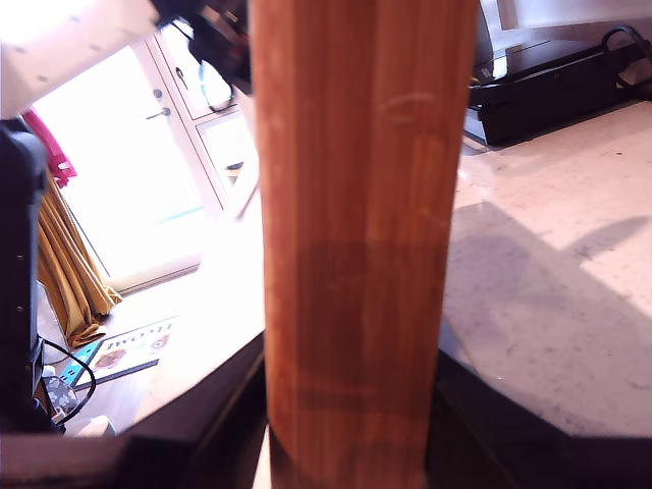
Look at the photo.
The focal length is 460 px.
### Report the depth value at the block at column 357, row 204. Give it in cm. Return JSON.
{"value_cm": 8.8}

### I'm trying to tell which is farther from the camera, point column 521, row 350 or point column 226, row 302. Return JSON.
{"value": "point column 226, row 302"}

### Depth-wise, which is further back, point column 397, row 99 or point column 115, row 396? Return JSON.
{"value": "point column 115, row 396"}

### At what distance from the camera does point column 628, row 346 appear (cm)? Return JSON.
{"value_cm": 26.0}

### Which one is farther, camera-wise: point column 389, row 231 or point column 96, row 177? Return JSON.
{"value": "point column 96, row 177"}

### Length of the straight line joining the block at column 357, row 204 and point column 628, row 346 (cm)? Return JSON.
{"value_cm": 24.4}

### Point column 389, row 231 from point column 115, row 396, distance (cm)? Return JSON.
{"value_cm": 209.4}

